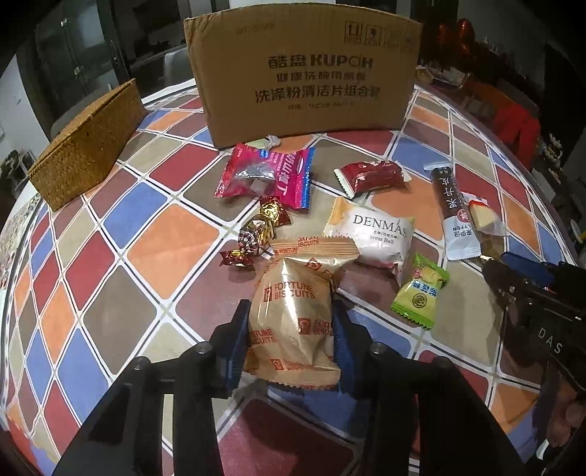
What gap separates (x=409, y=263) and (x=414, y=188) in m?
0.083

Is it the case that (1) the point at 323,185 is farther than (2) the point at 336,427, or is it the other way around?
(1) the point at 323,185

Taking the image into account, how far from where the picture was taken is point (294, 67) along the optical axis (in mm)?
154

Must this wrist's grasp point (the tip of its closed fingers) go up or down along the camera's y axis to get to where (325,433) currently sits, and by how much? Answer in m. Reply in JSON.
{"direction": "down", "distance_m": 0.067}

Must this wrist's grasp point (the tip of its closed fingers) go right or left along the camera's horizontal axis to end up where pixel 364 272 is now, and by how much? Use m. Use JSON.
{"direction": "right", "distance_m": 0.049}

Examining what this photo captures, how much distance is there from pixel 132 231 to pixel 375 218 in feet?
0.667

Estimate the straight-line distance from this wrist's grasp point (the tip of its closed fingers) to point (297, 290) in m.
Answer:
0.040

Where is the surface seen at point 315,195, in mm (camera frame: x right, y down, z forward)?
(21, -43, 177)

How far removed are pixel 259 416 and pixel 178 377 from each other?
0.066m

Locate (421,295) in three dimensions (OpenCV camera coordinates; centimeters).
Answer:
(8.0, 2.8, 11.9)

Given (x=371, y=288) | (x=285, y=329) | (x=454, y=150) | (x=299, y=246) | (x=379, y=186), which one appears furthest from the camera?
(x=454, y=150)

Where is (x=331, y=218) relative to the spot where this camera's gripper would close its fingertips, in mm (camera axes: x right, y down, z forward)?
(28, -55, 21)

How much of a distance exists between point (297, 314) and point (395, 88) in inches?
9.79

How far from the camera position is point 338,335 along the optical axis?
0.302ft

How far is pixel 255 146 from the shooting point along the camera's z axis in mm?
206

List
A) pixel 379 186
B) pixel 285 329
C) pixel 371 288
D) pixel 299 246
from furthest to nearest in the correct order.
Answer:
1. pixel 379 186
2. pixel 371 288
3. pixel 299 246
4. pixel 285 329

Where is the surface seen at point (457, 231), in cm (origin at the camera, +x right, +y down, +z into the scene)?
(13.1, -1.4, 14.1)

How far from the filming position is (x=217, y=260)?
0.496ft

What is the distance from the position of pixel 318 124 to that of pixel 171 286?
0.211 metres

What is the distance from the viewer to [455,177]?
19.0 cm

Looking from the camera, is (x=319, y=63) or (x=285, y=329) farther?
(x=319, y=63)

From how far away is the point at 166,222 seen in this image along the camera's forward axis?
173 millimetres

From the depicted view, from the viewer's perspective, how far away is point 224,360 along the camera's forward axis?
7.4 centimetres

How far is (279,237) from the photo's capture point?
0.158 metres

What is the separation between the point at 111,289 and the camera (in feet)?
0.464

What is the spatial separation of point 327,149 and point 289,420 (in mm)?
229

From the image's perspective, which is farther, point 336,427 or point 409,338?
point 409,338
